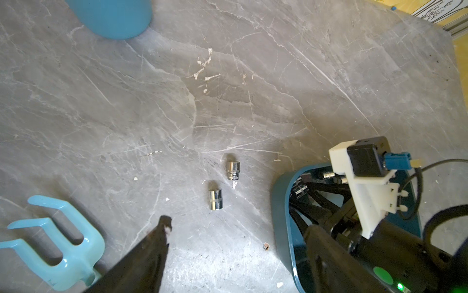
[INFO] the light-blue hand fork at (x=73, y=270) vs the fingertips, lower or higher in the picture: lower
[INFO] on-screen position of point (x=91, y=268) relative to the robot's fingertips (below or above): below
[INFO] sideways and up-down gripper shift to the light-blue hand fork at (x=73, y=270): 183 millimetres to the left and 117 millimetres down
